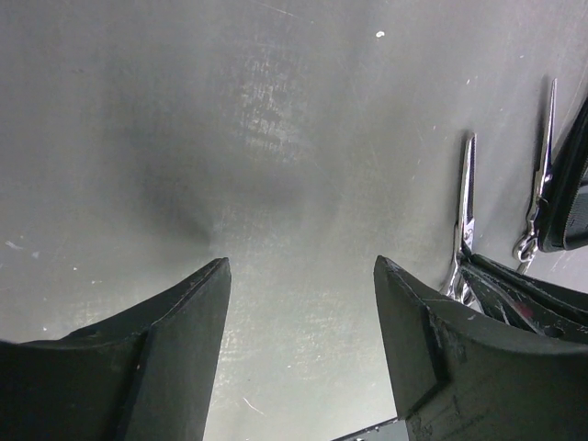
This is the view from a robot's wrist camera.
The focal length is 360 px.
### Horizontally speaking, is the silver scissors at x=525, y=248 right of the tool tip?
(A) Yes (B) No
(A)

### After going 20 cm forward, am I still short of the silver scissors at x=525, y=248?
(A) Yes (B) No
(B)

